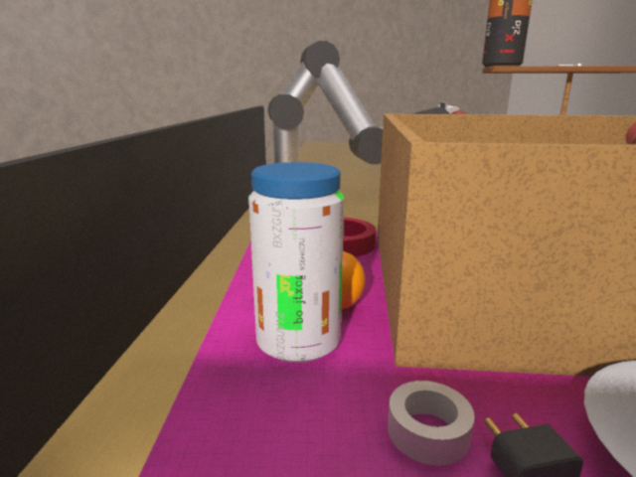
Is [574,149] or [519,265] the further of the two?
[519,265]

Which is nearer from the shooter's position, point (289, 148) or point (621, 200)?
point (621, 200)

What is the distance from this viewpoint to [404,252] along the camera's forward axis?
30.2 centimetres

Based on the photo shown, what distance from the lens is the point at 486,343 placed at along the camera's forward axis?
0.321 m

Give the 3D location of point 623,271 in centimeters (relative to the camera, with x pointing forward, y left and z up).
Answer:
(29.3, -20.9, -2.3)

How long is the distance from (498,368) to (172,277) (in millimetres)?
665

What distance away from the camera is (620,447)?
0.239 metres

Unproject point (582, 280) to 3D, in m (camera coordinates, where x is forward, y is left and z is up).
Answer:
(0.298, -0.184, -0.029)

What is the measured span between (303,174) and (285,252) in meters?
0.056

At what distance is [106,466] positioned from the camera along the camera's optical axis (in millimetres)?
246

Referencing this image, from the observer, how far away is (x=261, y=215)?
300mm

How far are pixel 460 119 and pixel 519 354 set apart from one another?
0.325m

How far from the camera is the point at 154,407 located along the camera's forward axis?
0.291 metres

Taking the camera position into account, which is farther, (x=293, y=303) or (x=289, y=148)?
(x=289, y=148)

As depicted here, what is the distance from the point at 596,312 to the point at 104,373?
23.96 inches

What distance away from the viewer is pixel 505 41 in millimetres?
644

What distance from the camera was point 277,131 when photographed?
82.0 cm
